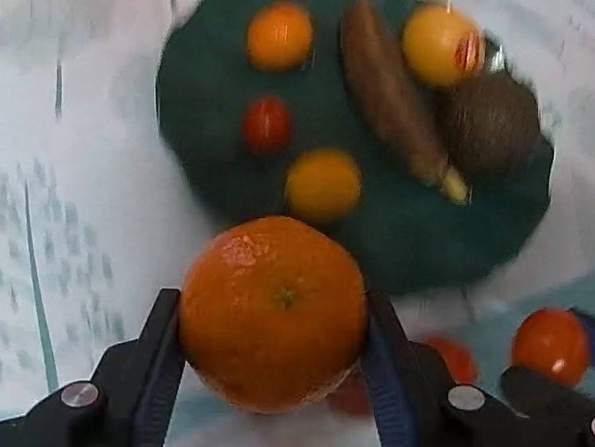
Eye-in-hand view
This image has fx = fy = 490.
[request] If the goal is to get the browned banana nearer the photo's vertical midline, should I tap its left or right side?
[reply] Right.
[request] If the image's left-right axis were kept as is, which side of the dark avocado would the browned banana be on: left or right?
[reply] Left.
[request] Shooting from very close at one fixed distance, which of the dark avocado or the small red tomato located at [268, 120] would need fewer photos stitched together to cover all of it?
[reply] The small red tomato.
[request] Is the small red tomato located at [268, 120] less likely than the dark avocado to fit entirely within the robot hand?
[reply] No.
